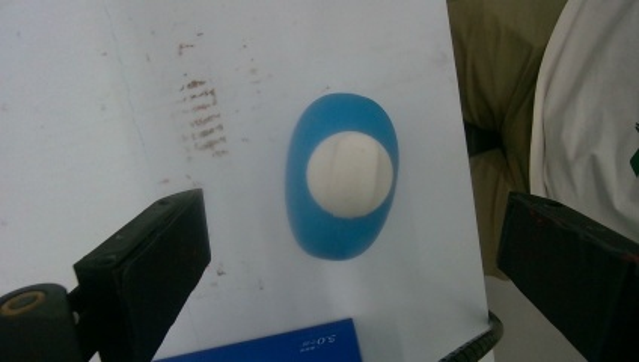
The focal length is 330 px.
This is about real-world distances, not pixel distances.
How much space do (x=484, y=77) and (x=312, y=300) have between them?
359 millimetres

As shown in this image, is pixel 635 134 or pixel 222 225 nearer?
pixel 222 225

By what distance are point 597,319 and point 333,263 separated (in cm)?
26.6

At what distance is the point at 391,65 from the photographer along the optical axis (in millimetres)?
307

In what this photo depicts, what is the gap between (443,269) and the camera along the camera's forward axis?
330 millimetres

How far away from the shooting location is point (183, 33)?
0.965ft

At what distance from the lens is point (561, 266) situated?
7.3 cm

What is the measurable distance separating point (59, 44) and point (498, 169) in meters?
0.529

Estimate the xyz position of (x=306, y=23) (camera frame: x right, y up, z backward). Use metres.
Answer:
(-0.012, 0.145, -0.299)

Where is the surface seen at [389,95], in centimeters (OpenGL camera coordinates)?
(6.6, 8.2, -31.0)

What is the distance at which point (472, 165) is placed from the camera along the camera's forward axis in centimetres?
48.2

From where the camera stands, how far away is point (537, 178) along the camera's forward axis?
42.4 cm

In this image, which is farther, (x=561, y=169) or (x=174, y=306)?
(x=561, y=169)

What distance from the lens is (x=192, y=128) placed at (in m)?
0.303

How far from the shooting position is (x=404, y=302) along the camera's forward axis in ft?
1.086

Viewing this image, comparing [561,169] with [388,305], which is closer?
[388,305]

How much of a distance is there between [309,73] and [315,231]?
195 millimetres

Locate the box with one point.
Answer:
(287, 347)

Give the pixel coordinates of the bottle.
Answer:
(341, 175)
